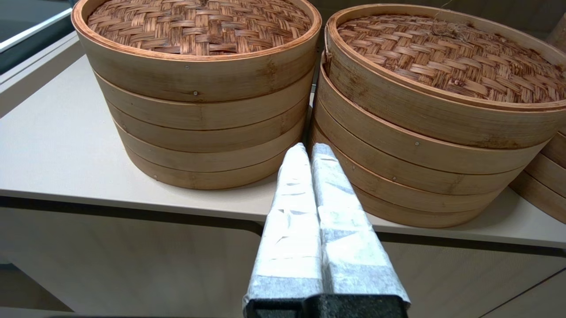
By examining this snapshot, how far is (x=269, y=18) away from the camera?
12.54 inches

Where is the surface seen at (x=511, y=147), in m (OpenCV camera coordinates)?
(0.198, -0.013, 0.246)

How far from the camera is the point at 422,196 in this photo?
284 millimetres

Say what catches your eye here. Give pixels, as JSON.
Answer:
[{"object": "bamboo steamer lid", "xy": [199, 23]}]

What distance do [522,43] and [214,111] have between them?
14.16 inches

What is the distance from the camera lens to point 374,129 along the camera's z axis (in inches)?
10.06

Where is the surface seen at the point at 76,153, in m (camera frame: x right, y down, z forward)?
(-0.250, -0.010, 0.338)

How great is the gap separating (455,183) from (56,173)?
42.3 centimetres

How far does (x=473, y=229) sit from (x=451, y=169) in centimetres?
12.2

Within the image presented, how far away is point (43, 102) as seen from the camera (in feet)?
1.283

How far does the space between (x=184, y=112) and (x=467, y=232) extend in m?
0.332

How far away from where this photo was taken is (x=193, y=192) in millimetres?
318

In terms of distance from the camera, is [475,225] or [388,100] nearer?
[388,100]

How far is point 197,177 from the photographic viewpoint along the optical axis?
1.013 feet

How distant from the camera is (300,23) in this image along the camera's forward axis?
1.032 feet

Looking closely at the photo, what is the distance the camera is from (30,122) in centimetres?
36.5

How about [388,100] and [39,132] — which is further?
[39,132]
